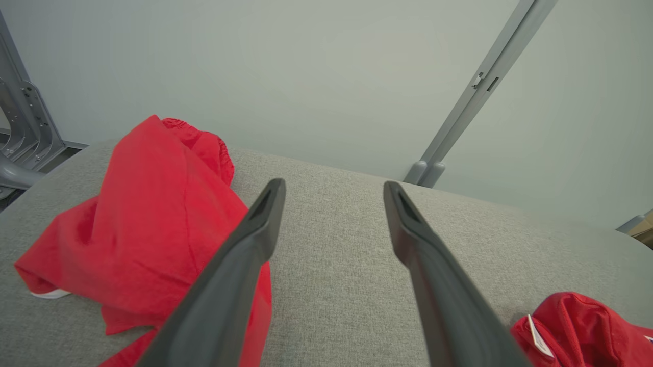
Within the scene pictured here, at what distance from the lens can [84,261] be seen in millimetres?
123

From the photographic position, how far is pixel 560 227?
1.328 ft

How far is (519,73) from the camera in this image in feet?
1.753

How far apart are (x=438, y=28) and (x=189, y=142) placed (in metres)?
0.470

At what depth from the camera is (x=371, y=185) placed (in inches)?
13.96

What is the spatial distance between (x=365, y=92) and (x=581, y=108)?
55.5cm

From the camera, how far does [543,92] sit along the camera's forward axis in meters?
0.565

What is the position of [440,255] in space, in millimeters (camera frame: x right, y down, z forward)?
(34, 24, 75)

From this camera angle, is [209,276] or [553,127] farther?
[553,127]

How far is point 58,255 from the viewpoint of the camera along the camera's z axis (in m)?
0.143

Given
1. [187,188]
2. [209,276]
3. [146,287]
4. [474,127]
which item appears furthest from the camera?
[474,127]

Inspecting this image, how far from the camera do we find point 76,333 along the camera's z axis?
153 millimetres

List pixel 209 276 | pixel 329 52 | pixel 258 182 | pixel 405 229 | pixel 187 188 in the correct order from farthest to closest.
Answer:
1. pixel 329 52
2. pixel 258 182
3. pixel 187 188
4. pixel 405 229
5. pixel 209 276

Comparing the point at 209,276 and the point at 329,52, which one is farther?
the point at 329,52

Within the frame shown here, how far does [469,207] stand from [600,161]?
69.1cm

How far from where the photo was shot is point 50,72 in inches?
16.89

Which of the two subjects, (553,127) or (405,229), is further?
(553,127)

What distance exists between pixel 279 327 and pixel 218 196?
0.109 metres

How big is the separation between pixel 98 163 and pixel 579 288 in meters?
0.593

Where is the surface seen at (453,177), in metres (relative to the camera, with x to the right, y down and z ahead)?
(0.380, 0.001, 0.747)

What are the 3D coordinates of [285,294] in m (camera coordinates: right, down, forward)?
(-0.034, 0.098, 0.206)

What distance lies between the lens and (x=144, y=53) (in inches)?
16.37

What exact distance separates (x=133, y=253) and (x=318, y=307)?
0.141 meters
